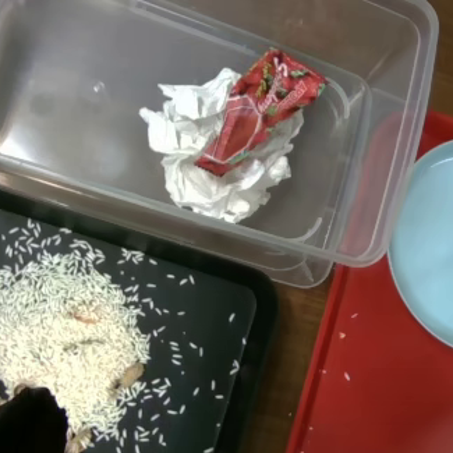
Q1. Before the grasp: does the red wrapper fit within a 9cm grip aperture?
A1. yes

